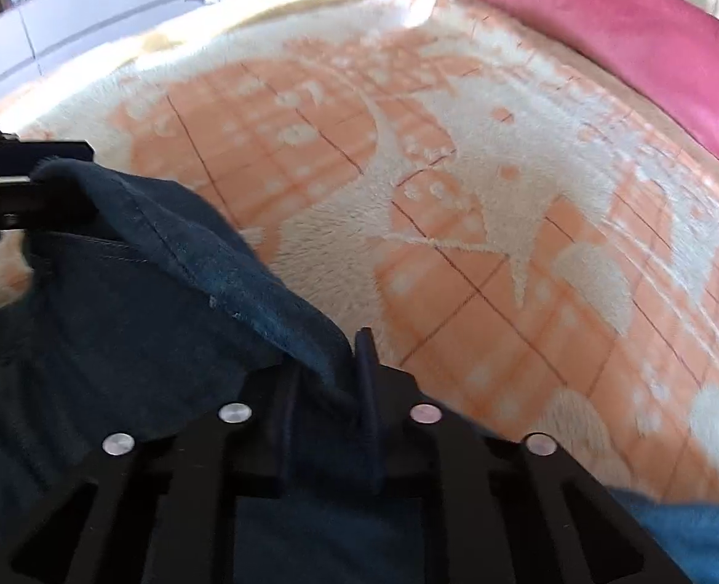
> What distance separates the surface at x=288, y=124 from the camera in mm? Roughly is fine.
241 millimeters
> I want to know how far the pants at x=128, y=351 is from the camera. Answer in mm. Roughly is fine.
138 millimeters
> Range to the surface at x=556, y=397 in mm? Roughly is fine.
150 millimeters
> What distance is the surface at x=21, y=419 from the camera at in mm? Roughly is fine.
109 millimeters
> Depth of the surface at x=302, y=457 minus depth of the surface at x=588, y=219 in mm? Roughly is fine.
-89 millimeters
